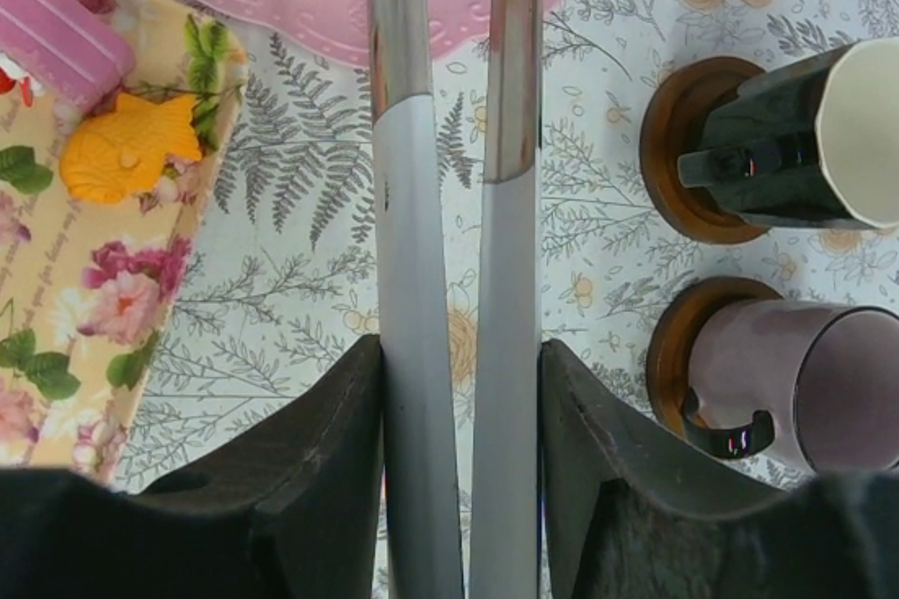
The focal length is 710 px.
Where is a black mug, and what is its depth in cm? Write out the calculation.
Location: (828, 150)
Endpoints: (791, 65), (846, 228)
Size in the image = sqrt((846 - 791)^2 + (228 - 65)^2) = 172 px
Physical size: about 7.7 cm
Distance = focal length * physical size / size in the image = 710 * 7.7 / 172 = 31.8 cm
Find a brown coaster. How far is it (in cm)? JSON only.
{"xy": [697, 88], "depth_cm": 39.9}
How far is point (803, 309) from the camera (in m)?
0.357
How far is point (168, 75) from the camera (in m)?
0.312
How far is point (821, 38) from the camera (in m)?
0.443
